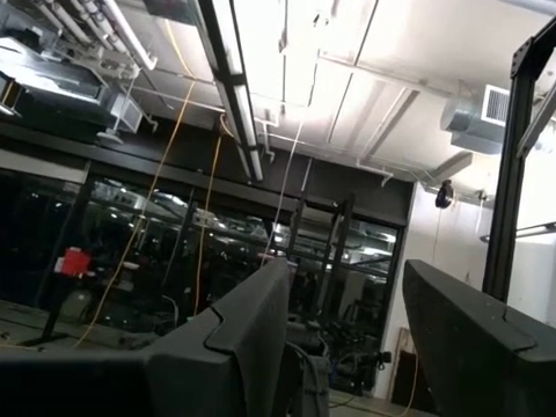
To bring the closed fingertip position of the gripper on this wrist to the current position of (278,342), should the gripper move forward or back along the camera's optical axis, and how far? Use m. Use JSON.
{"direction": "back", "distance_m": 0.021}

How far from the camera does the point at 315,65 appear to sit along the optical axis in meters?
3.229

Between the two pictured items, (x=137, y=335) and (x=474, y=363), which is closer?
(x=474, y=363)

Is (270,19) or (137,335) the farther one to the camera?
(137,335)

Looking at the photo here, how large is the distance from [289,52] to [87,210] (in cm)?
339.8

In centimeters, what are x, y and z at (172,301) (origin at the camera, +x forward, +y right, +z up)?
(456.7, -123.7, -110.3)

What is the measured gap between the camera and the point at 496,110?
2.597 m

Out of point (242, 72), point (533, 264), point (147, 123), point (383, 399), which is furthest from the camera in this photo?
point (147, 123)

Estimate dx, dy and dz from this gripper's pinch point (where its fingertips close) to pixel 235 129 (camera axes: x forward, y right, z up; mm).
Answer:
(2921, -347, 648)

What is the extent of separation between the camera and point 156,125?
524.9cm

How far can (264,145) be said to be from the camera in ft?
17.272

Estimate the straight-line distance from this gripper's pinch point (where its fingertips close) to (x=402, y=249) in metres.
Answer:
5.180

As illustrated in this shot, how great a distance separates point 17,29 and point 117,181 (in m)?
2.013

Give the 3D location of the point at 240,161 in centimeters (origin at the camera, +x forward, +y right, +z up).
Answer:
(514.5, -49.0, 63.1)

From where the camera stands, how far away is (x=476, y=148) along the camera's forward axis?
294.7 centimetres

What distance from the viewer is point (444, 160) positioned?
4310 mm

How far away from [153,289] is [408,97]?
3.569m

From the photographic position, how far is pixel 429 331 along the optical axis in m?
0.083

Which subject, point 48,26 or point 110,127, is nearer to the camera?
point 48,26

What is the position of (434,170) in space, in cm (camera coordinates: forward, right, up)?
(462.9, 201.3, 48.3)

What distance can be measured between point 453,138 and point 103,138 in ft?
14.167

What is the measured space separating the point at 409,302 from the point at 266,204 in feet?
16.266

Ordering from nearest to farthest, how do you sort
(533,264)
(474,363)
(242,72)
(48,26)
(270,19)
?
1. (474,363)
2. (242,72)
3. (270,19)
4. (48,26)
5. (533,264)

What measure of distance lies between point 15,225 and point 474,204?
19.471ft

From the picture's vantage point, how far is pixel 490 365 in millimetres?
60

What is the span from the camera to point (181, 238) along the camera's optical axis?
15.954ft

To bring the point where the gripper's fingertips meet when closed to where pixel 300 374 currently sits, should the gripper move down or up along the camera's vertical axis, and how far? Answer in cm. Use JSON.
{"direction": "down", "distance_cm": 20.3}
